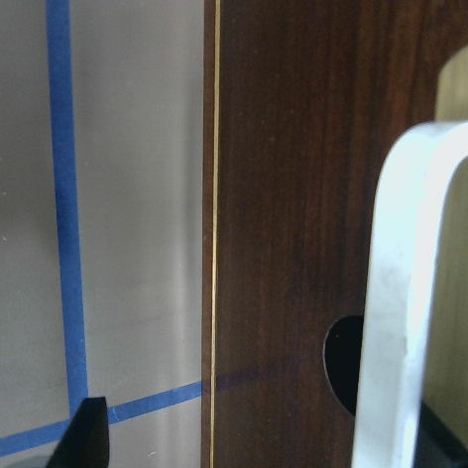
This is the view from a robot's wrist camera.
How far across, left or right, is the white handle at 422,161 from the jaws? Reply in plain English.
With respect to the gripper tips, the lateral displacement of the white handle at 422,161 is 0.033 metres to the right.
